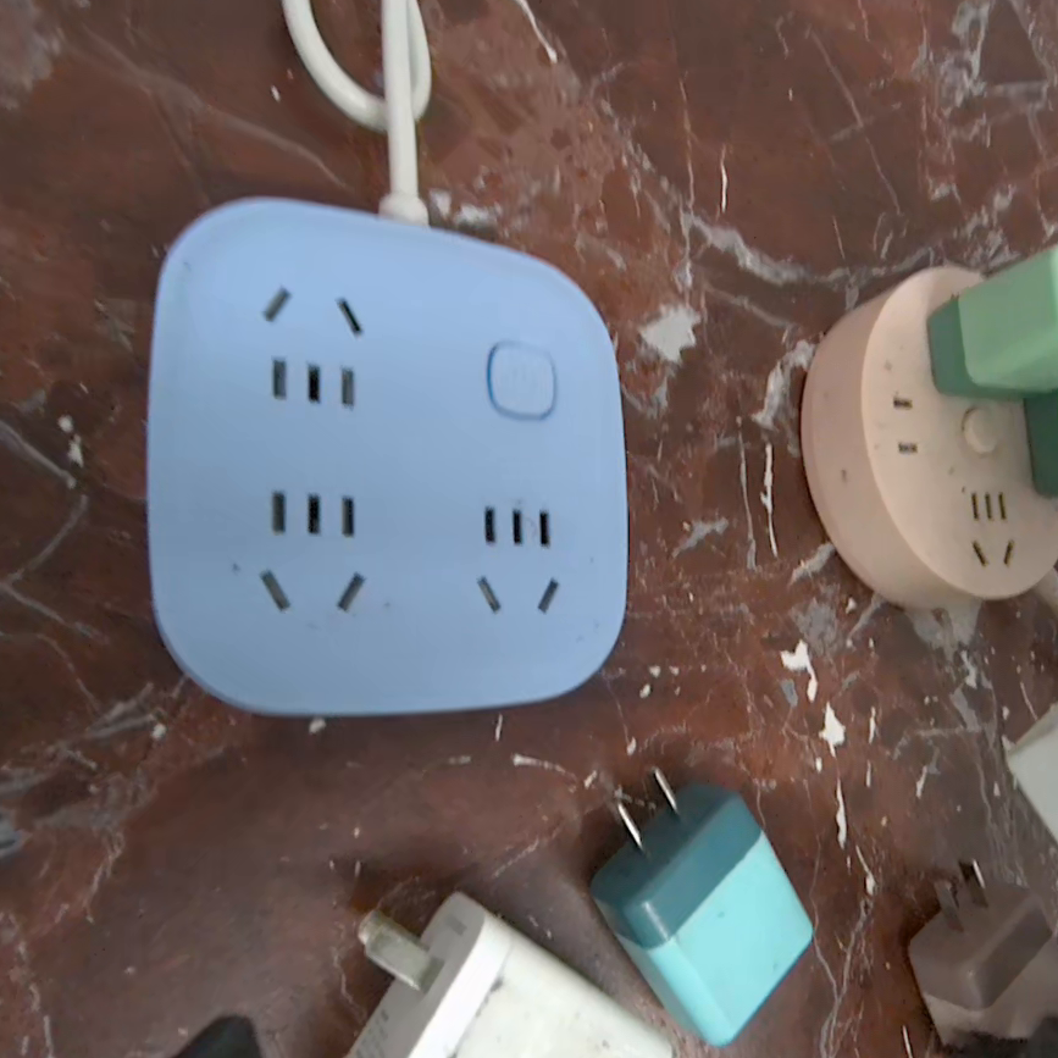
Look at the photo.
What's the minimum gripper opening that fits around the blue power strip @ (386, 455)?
9.8 centimetres.

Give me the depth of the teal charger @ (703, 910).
19.9 centimetres.

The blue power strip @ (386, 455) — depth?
17.0 centimetres.

